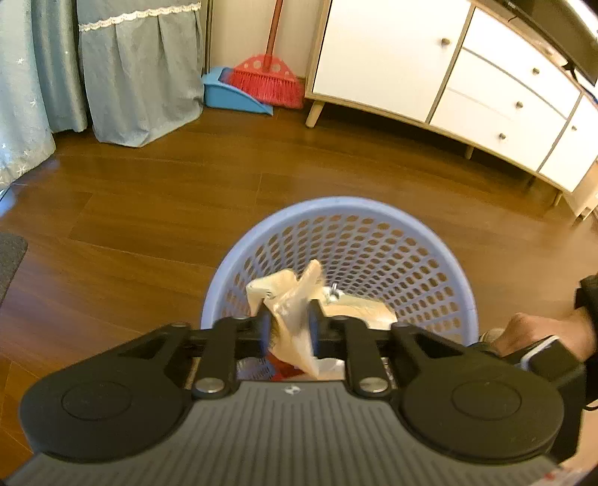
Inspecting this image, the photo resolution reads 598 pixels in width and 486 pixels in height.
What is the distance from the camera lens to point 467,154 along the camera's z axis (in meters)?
0.91

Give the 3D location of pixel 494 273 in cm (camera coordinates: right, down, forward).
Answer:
(50.8, 9.8, 56.5)

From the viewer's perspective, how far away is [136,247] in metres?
0.47

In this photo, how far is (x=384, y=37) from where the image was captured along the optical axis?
21.41 inches

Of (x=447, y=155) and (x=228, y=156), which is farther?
(x=447, y=155)

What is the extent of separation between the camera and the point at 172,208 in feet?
1.77

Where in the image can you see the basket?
[430,240]

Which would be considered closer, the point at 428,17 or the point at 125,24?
the point at 125,24

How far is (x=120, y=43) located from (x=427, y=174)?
0.92 metres

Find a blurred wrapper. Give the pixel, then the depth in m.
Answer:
[287, 298], 0.140 m

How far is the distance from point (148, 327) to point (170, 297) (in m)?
0.06

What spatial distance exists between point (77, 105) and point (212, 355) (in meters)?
0.84

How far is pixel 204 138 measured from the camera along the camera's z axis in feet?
2.34

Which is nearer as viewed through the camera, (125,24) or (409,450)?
(409,450)

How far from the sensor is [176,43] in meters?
0.54

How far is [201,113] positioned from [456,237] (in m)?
0.84

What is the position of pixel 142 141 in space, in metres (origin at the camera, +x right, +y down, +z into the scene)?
(-0.414, -0.257, 0.657)

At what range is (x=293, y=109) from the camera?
2.952 ft

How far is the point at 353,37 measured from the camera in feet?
1.83
